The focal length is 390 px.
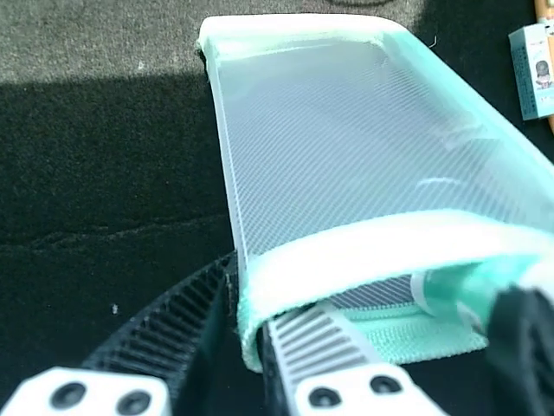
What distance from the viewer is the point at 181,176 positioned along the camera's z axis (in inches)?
10.14

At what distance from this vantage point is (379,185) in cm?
18.5

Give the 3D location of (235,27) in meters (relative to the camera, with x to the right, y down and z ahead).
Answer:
(-0.019, -0.101, 0.228)

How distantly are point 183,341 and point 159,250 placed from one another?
0.178 m

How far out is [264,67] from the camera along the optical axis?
22.3cm

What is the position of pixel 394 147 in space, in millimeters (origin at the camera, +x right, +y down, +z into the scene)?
(63, -27, 197)

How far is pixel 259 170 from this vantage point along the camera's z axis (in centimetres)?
19.1

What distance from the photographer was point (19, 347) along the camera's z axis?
0.266 metres

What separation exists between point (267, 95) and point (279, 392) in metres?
0.165

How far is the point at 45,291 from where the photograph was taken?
0.859 feet

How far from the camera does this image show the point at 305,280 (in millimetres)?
103

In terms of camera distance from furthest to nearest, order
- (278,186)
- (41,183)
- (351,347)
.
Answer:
(41,183) → (278,186) → (351,347)

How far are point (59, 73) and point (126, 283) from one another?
140 millimetres

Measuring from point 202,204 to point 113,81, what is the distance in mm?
94

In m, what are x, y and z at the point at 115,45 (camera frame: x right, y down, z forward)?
(-0.095, -0.097, 0.245)

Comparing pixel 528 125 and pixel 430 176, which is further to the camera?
pixel 528 125

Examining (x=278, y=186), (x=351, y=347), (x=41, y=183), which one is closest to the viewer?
(x=351, y=347)

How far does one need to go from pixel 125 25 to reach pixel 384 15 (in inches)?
6.39

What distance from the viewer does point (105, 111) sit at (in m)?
0.250

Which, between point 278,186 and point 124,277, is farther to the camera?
point 124,277

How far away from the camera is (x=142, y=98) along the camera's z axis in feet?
0.821

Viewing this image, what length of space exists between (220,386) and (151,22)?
0.244 metres

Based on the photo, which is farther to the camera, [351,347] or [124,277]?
[124,277]
